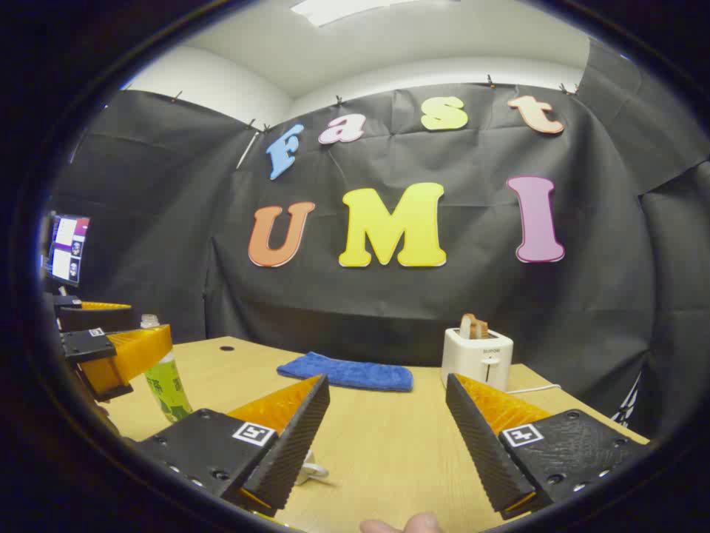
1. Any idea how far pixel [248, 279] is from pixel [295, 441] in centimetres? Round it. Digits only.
94
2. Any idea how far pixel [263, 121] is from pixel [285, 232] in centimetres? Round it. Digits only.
115
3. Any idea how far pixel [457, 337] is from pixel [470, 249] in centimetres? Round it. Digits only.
30
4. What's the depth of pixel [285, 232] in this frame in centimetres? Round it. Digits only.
92
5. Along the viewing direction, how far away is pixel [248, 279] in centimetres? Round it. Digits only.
92
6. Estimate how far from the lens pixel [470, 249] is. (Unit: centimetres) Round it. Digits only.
62
